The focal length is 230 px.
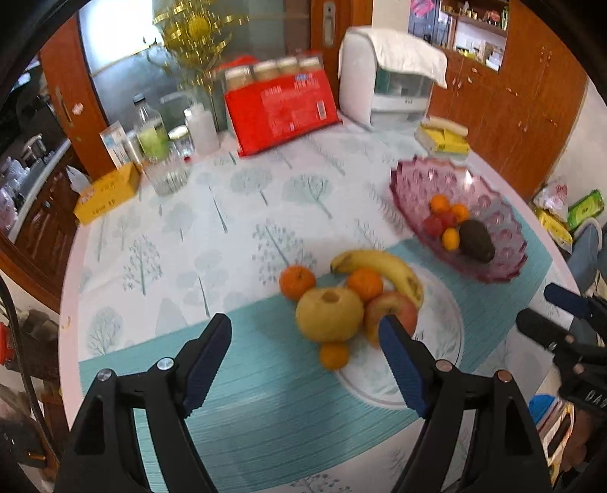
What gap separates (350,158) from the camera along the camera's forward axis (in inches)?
18.55

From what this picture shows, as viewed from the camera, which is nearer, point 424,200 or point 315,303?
point 315,303

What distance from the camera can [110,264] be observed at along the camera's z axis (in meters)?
0.326

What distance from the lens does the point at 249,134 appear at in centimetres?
43.1

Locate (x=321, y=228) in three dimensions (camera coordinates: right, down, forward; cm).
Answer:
(3.0, -4.5, 36.2)

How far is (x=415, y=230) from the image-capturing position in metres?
0.271

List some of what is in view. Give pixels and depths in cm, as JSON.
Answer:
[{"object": "yellow pear", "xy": [329, 319], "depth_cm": 22.2}, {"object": "banana", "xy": [383, 266], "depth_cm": 29.1}, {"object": "red apple", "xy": [402, 307], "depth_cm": 22.8}, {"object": "teal mat", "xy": [266, 398], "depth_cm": 22.9}]

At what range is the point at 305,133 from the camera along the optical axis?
53.5cm

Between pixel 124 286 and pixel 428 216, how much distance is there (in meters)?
0.541

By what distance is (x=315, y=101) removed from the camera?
1.536 feet

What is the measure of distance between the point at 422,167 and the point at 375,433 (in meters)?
0.434

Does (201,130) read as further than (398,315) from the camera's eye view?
Yes

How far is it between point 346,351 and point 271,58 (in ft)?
1.991

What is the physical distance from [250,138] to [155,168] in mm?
207

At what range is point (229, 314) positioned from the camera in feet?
0.937

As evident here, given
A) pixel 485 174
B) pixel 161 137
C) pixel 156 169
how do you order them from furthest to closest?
pixel 485 174 → pixel 161 137 → pixel 156 169

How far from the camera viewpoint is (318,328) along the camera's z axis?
8.80 inches

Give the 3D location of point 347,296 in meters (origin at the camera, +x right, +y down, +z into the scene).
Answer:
(0.047, 0.041, 0.238)
